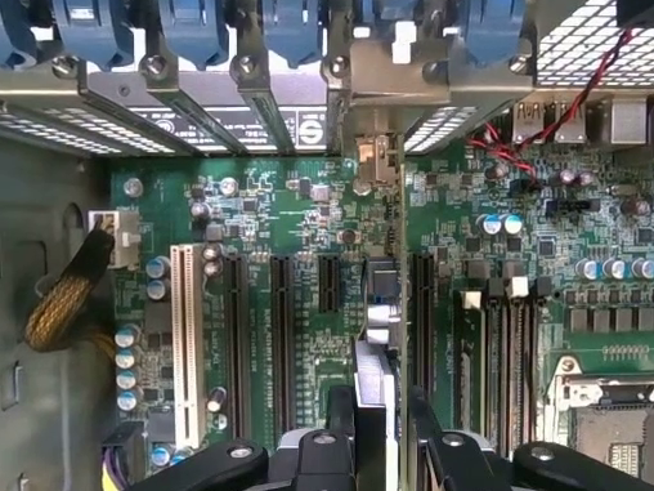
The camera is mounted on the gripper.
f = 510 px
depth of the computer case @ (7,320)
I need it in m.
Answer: 0.16 m
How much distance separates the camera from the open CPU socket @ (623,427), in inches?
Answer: 9 in
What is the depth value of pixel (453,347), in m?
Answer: 0.23 m
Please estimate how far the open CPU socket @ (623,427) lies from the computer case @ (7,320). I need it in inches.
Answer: 10 in
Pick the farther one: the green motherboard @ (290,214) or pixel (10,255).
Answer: the green motherboard @ (290,214)
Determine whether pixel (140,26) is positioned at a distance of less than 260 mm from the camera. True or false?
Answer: true
